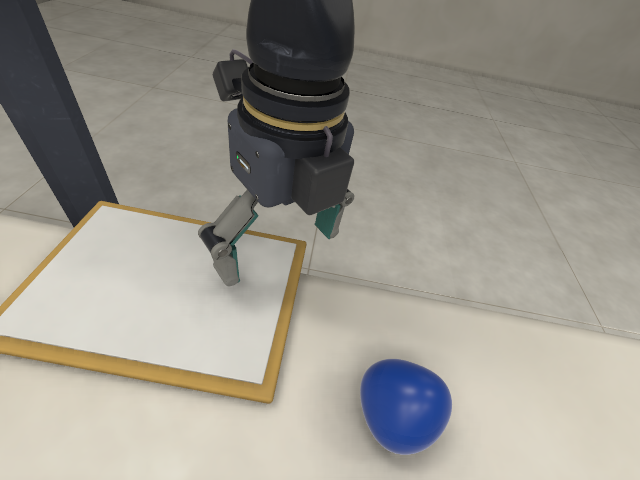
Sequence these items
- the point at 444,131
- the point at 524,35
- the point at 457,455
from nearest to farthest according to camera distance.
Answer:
1. the point at 457,455
2. the point at 444,131
3. the point at 524,35

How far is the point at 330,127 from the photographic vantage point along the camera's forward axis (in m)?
0.189

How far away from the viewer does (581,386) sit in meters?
0.280

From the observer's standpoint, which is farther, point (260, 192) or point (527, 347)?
point (527, 347)

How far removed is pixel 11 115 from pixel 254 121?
0.514 m

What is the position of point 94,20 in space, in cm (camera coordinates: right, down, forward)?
(-188.4, -183.4, 268.2)

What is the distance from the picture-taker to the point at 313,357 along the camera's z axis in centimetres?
26.2

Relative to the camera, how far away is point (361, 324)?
289mm

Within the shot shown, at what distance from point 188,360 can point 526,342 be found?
298 millimetres

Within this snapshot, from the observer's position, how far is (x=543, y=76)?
314.1 cm

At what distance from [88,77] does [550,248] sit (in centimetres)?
283.6

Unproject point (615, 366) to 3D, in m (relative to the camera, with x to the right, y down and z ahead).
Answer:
(0.275, 0.118, 0.299)

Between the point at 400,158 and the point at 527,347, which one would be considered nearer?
the point at 527,347

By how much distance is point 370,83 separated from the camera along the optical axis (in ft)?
8.698

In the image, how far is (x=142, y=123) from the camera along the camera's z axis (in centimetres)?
177.2

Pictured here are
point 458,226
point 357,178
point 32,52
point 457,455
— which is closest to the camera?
point 457,455

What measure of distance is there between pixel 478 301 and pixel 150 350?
130.3cm

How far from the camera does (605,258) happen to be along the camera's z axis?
158.2 centimetres

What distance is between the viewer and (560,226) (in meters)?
1.705

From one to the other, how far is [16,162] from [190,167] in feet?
2.381

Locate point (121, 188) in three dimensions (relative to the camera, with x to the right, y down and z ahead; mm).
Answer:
(-873, -226, 1412)

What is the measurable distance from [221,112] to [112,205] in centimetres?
185.4

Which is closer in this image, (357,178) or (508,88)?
(357,178)
